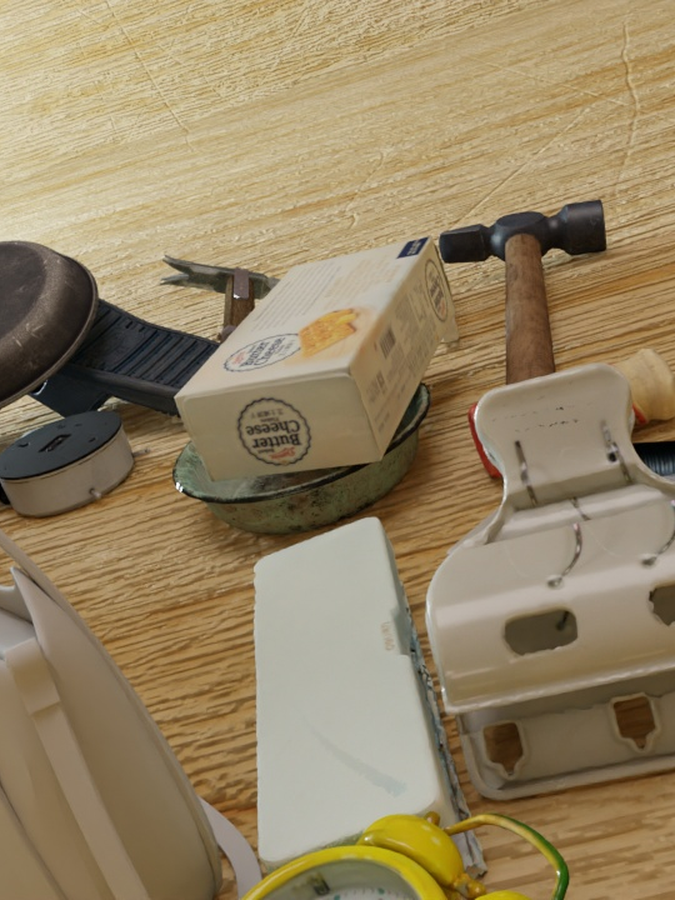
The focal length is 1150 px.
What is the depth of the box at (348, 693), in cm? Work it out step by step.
Endpoints: (268, 554), (353, 842)
Real size ~ 12.0 cm
Size in pixels = sqrt((353 - 268)**2 + (842 - 554)**2) = 300 px
Distance from the camera = focal length * real size / size in pixels = 1150 * 12.0 / 300 = 46.0 cm
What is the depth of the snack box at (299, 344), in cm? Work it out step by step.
Endpoints: (175, 400), (458, 335)
Real size ~ 17.3 cm
Size in pixels = sqrt((458 - 175)**2 + (400 - 335)**2) = 290 px
Distance from the camera = focal length * real size / size in pixels = 1150 * 17.3 / 290 = 68.6 cm
